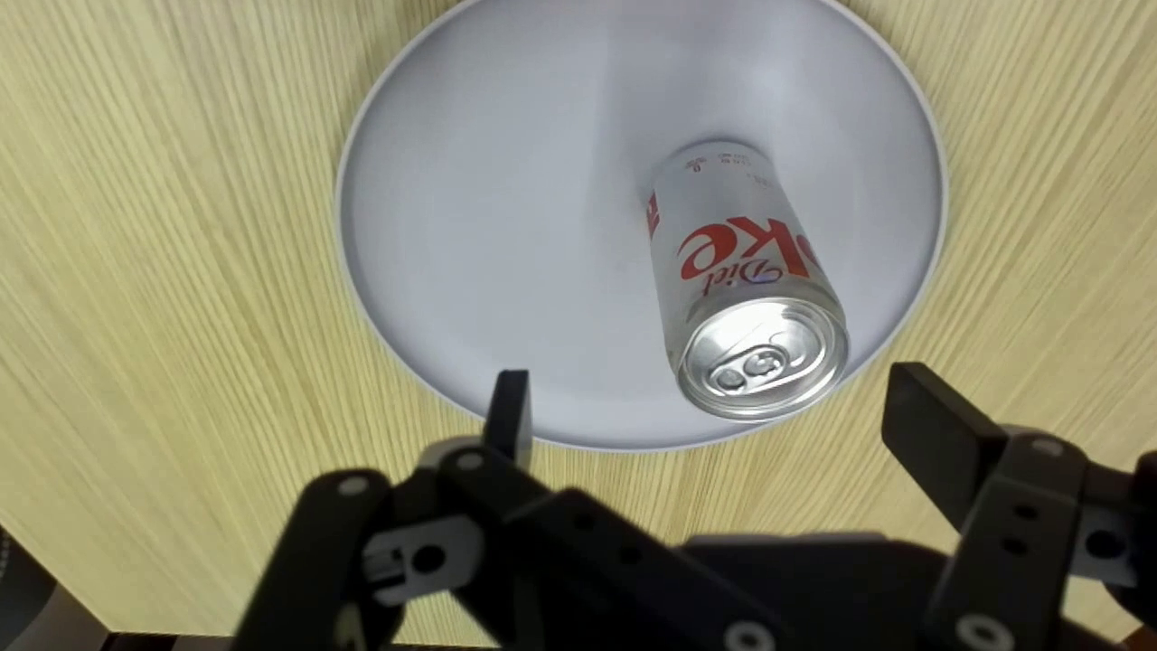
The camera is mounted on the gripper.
What's the range from the camera to the round grey plate at (488, 226)? Roughly is fine.
Answer: 30cm.
Point to a silver cylindrical metal can.
Answer: (746, 272)
